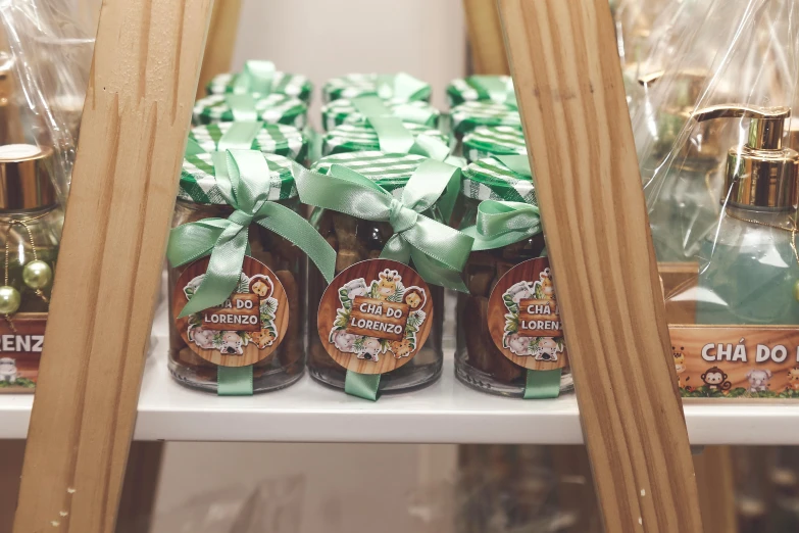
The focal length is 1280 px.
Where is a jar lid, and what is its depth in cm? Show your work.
Pixel: (367, 138)
Endpoints: (321, 141), (448, 136)
Apparent span = sqrt((448 - 321)**2 + (141 - 136)**2) = 127 px
True span ~ 6.6 cm
Distance from the camera = focal length * true span / apparent span = 1280 * 6.6 / 127 = 66.5 cm
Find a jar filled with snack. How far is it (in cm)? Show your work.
Pixel: (382, 270)
Endpoints: (373, 398), (388, 155)
Apparent span = sqrt((388 - 373)**2 + (398 - 155)**2) = 243 px
True span ~ 10.7 cm
Distance from the camera = focal length * true span / apparent span = 1280 * 10.7 / 243 = 56.4 cm
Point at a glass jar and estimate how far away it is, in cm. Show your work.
Pixel: (261, 252)
Endpoints: (208, 154), (253, 391)
Apparent span = sqrt((253 - 208)**2 + (391 - 154)**2) = 241 px
True span ~ 10.8 cm
Distance from the camera = focal length * true span / apparent span = 1280 * 10.8 / 241 = 57.4 cm
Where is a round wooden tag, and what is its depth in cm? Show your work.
Pixel: (375, 316)
Endpoints: (333, 357), (417, 274)
Apparent span = sqrt((417 - 333)**2 + (357 - 274)**2) = 118 px
True span ~ 5.2 cm
Distance from the camera = focal length * true span / apparent span = 1280 * 5.2 / 118 = 56.4 cm
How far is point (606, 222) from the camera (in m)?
0.50
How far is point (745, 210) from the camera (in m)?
0.58
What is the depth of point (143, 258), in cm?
50.1
